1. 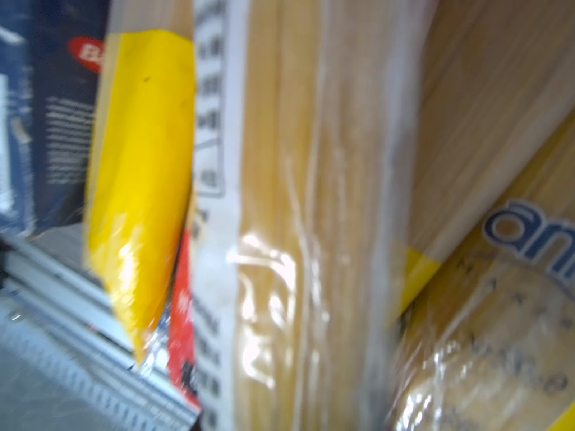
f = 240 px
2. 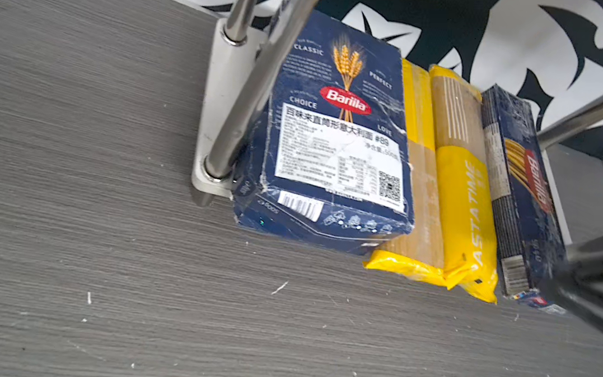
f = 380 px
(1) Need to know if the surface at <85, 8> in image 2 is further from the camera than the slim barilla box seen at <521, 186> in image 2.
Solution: No.
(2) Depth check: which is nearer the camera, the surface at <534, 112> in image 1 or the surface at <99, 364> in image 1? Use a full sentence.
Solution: In the comparison between the surface at <534, 112> in image 1 and the surface at <99, 364> in image 1, the closer to the camera is the surface at <534, 112> in image 1.
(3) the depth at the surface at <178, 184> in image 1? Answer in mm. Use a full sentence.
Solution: Along the camera's viewing axis, the surface at <178, 184> in image 1 is 113mm out.
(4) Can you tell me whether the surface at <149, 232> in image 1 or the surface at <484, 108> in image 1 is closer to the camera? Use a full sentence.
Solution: Of the two, the surface at <149, 232> in image 1 and the surface at <484, 108> in image 1, the one nearest the camera is the surface at <484, 108> in image 1.
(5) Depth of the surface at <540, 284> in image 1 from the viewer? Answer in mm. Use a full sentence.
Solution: Along the camera's viewing axis, the surface at <540, 284> in image 1 is 88mm out.
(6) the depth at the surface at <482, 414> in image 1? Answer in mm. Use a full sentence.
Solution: From the lens, the surface at <482, 414> in image 1 is about 99mm away.
